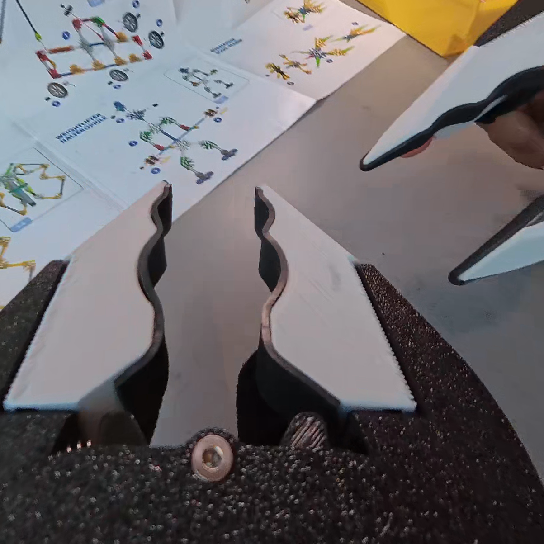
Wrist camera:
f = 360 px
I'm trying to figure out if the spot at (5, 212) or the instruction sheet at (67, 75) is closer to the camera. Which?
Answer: The spot at (5, 212) sits closer.
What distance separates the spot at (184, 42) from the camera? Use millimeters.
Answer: 341 millimeters.
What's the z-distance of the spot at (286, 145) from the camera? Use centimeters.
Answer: That's 28.5 centimeters.
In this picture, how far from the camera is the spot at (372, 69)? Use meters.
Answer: Its depth is about 0.353 meters.
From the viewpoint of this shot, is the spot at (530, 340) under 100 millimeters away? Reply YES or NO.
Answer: NO
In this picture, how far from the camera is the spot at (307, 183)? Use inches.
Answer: 10.5 inches, roughly.
